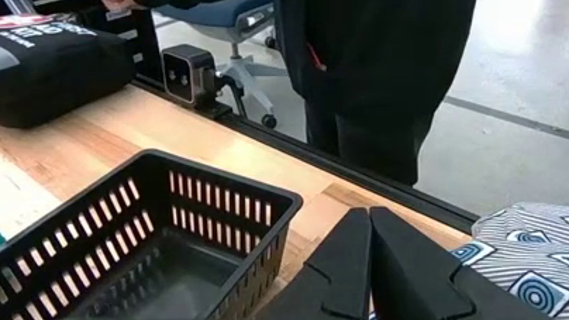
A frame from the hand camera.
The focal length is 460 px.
The spot at pixel (276, 81) and the spot at pixel (106, 121): which one is nearer to the camera?
Answer: spot at pixel (106, 121)
Please tell me the depth of the spot at pixel (257, 176) as seen from the camera. In m, please. A rough figure will do. Digits only.
Answer: 0.33
Measure the straight-line distance from the spot at pixel (183, 219) to the spot at pixel (57, 183). In m, please. A rough figure will do. Digits only.
Answer: 0.12
How far apart, point to point, are the spot at pixel (257, 176) and the spot at pixel (185, 214) in m? A rough figure will do. Digits only.
Answer: 0.07
Which has more distance from the camera: the spot at pixel (48, 103) or the spot at pixel (185, 214)?
Answer: spot at pixel (48, 103)
